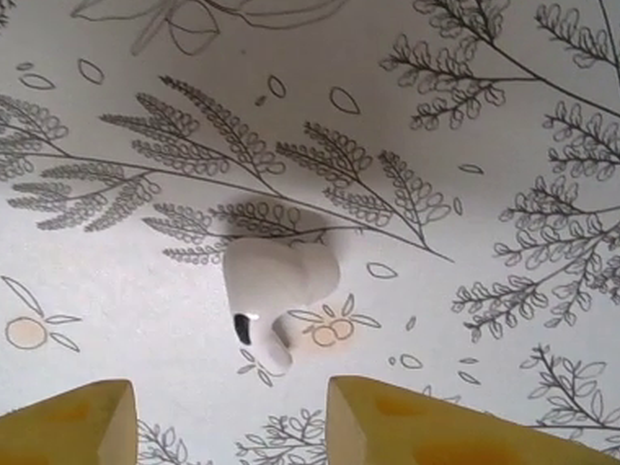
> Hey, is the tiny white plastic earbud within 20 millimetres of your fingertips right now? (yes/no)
No
